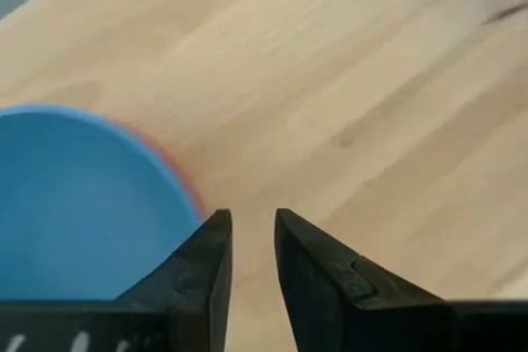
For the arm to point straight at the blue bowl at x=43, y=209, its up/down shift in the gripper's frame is 0.05 metres down.
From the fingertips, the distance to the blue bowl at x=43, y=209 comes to 0.17 metres.
